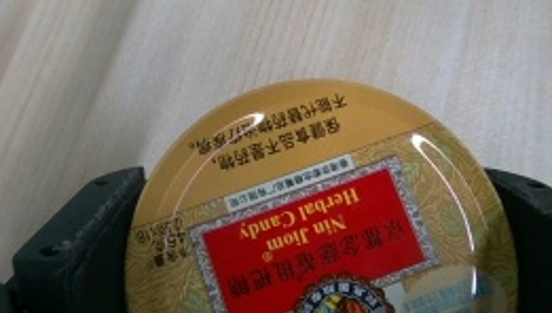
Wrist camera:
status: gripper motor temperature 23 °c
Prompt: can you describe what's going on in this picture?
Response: a round gold tin of nin jiom herbal candy sits between two dark gripper fingers, with its printed label upside down to the camera. behind it is a pale surface with a light wood-like grain.

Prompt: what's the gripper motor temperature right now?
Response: 23 °c

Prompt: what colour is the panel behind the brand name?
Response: it's red.

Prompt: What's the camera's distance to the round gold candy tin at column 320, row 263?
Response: That's 0.075 meters.

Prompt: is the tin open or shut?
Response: the tin looks shut, with its printed lid in place.

